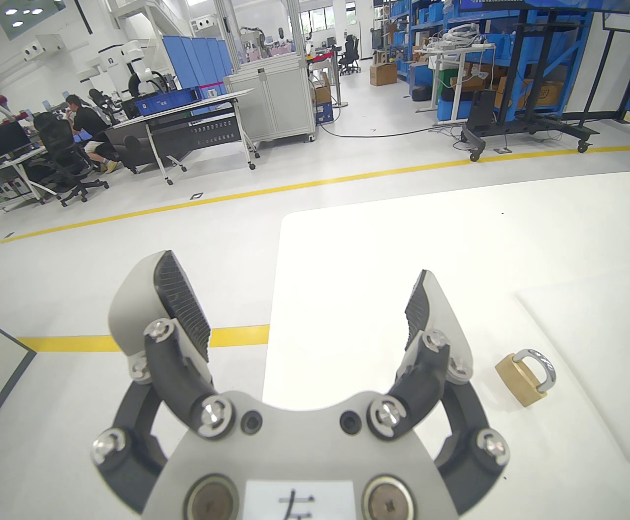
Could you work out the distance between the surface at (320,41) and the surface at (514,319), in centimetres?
704.4 centimetres.
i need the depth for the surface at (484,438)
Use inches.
2.4 inches.
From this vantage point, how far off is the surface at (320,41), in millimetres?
5134 millimetres.
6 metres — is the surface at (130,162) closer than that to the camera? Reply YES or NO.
YES.
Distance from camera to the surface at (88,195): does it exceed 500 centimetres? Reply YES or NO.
NO.
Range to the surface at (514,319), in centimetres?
27.6 centimetres.
